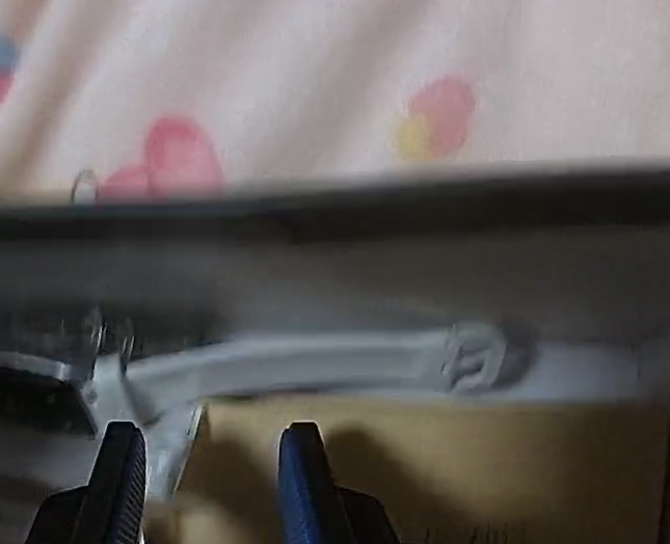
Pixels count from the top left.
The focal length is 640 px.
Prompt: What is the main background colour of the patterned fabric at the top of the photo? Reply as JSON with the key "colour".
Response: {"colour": "pale pink"}

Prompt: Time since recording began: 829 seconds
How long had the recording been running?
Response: 829 seconds

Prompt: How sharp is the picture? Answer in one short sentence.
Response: The picture is rather blurry, especially across the dark edge in the middle.

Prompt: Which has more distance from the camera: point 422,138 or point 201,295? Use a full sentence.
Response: Between point 201,295 and point 422,138, the more distant from the lens is point 422,138.

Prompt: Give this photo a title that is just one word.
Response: Gripper

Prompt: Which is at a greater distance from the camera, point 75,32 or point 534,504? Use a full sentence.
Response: In terms of distance to the camera, between point 75,32 and point 534,504 the larger belongs to point 75,32.

